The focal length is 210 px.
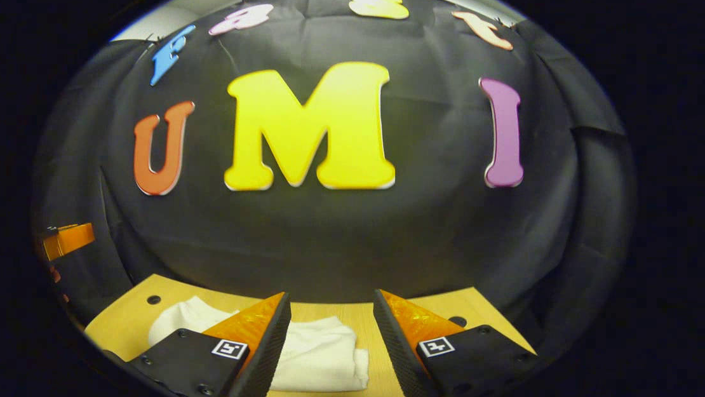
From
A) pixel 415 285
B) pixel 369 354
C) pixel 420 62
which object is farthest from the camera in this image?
pixel 415 285

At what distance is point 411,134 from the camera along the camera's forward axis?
1.365 feet

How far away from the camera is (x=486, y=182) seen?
1.462 feet

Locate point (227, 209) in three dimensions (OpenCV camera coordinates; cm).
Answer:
(-30.6, 3.0, 43.6)

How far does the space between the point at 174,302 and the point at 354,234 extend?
1.953ft

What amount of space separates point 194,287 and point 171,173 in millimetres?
425

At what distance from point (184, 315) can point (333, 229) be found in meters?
0.491

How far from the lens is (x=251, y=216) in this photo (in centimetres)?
44.0

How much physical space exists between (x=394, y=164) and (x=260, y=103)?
340mm

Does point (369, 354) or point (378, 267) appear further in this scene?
point (378, 267)

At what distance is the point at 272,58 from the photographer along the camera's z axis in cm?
37.6

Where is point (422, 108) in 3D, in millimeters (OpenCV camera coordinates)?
(161, -229, 405)

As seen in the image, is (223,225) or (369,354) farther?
(223,225)

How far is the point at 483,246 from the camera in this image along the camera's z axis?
0.494m

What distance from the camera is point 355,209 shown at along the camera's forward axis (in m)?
0.445

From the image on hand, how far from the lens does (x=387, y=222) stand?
0.456 metres

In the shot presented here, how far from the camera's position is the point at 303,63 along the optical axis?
381 millimetres

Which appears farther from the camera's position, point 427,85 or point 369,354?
point 427,85

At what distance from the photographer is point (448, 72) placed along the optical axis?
0.389m

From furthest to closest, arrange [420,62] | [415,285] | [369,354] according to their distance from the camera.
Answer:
[415,285] → [420,62] → [369,354]

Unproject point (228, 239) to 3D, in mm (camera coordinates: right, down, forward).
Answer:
(-318, 118, 450)

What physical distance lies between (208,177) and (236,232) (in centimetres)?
17.7

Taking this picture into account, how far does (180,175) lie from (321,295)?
21.89 inches
